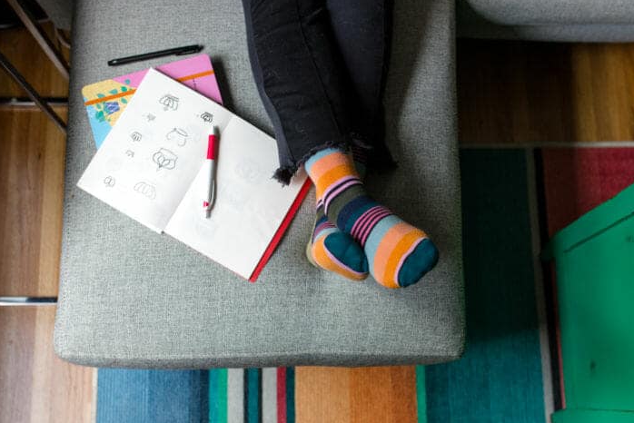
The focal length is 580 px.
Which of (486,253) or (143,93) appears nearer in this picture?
(143,93)

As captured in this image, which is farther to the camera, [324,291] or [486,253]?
[486,253]

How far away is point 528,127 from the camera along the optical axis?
4.40 feet

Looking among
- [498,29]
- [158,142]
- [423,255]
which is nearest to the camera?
[423,255]

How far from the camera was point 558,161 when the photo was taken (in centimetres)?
132

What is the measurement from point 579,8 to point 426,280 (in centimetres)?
53

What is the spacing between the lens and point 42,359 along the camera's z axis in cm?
123

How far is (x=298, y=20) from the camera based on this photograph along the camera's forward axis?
0.87 meters

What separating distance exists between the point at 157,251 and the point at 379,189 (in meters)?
0.35

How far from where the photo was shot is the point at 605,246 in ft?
3.07

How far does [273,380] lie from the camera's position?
47.8 inches

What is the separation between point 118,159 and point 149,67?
0.52 feet

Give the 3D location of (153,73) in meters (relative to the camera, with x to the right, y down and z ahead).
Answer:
(-0.26, -0.22, 0.92)

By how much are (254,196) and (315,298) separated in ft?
0.58

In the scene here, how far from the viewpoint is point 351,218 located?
2.63 ft

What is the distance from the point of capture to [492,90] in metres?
1.36

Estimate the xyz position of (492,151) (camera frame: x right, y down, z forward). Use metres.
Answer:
(0.40, -0.14, 1.32)

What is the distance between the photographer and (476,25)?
1.10 metres

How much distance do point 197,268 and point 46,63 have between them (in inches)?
31.0

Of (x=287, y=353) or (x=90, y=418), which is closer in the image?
(x=287, y=353)

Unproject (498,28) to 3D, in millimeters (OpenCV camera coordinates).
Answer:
(351, -355, 1116)

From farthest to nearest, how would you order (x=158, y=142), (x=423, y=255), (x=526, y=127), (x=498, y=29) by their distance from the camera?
(x=526, y=127) → (x=498, y=29) → (x=158, y=142) → (x=423, y=255)

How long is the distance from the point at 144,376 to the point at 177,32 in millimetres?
695
